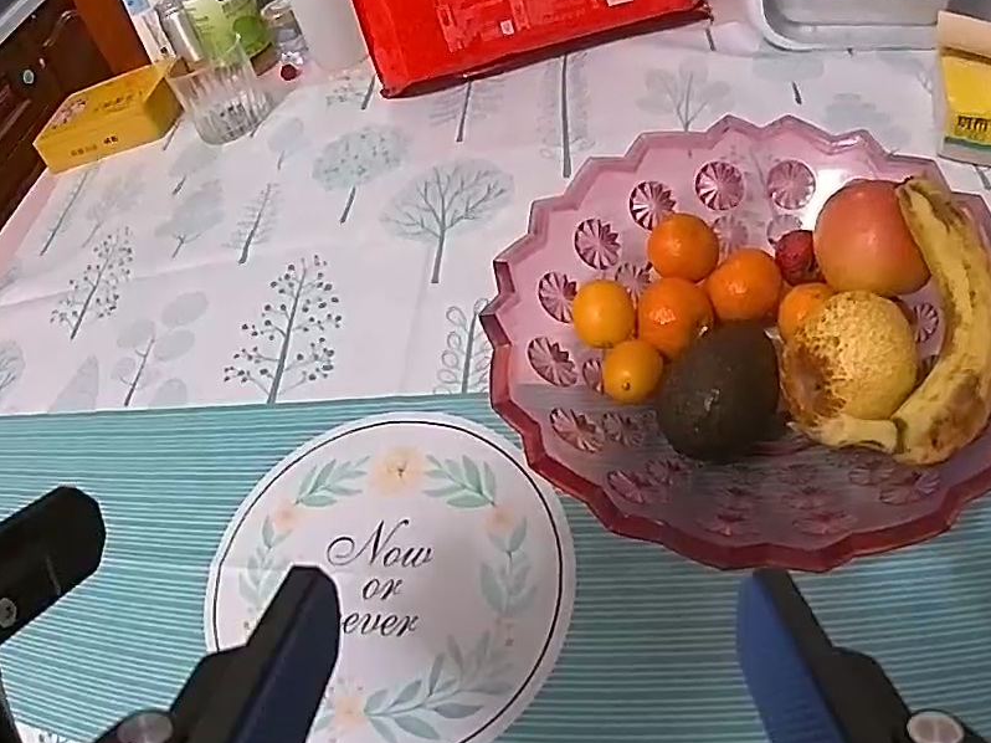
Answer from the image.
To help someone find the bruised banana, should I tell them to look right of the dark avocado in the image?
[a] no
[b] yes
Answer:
[b]
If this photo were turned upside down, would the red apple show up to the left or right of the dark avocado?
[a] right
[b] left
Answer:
[b]
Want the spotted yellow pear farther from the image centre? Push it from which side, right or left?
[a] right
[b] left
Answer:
[b]
